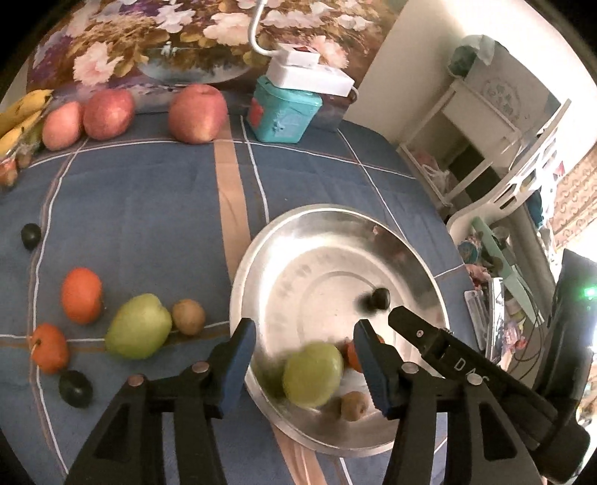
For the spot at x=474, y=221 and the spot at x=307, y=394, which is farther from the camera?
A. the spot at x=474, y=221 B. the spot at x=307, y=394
A

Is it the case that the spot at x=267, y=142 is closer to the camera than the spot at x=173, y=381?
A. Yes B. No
B

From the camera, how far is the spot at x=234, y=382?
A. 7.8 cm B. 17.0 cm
A

